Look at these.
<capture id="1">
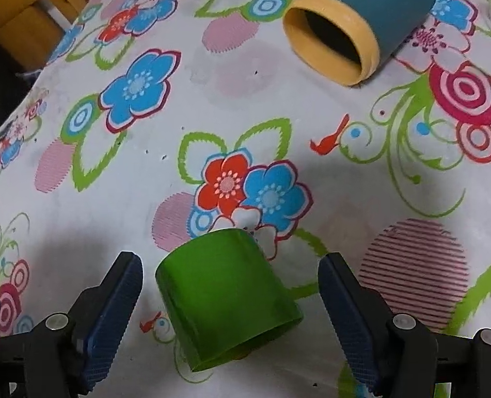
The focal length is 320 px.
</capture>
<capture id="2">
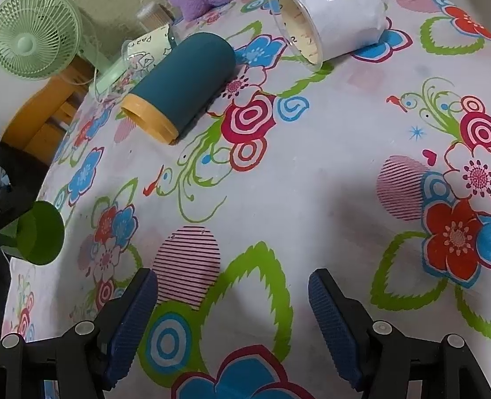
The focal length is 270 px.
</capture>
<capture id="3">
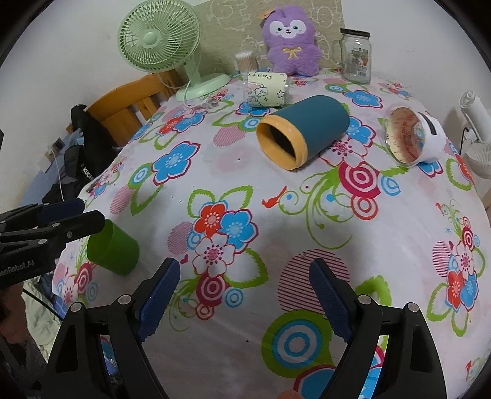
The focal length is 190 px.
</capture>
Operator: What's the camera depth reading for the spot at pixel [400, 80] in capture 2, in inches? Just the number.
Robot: 5.9
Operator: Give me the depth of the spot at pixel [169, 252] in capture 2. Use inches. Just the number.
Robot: 7.0
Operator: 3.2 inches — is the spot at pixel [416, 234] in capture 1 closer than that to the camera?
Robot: No
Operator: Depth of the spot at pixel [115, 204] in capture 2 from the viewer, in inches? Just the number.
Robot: 9.6
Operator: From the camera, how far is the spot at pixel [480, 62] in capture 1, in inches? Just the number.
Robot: 6.3
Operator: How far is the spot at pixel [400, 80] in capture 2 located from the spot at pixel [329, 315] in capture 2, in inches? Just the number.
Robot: 6.2
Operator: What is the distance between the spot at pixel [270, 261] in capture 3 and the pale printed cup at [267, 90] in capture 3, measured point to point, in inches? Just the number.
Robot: 9.9
